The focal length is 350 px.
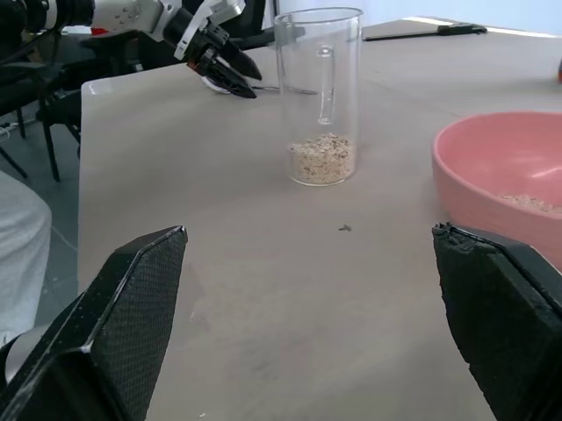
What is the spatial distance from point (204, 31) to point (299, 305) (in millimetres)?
388

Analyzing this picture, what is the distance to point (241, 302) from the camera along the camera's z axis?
209 mm

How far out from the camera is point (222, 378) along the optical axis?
0.171 meters

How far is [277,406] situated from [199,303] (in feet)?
0.259

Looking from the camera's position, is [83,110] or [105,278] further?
[83,110]

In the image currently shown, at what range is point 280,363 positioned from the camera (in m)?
0.174

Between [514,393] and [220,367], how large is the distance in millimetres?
140

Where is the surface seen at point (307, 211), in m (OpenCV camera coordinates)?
(0.024, 0.001, 0.275)

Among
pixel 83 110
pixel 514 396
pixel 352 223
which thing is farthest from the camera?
pixel 83 110

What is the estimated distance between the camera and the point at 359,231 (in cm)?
24.8

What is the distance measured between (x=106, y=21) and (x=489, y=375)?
0.494 meters

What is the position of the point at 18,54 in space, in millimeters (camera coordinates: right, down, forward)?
(-272, -164, 361)

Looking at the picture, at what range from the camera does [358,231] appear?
0.815ft

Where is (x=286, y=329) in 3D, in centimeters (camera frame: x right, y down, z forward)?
(0.5, 6.6, 19.0)

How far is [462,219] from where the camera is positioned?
0.206 meters

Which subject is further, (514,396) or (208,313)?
(208,313)

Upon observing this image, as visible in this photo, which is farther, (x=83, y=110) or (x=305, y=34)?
(x=83, y=110)

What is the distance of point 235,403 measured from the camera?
6.31 inches

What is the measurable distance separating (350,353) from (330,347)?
0.42 inches

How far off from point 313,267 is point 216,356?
0.265 ft

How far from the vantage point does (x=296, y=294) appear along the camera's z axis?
0.209 metres

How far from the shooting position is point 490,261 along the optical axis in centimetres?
7.1

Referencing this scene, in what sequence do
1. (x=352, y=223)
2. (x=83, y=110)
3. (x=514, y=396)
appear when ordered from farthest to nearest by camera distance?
(x=83, y=110) → (x=352, y=223) → (x=514, y=396)
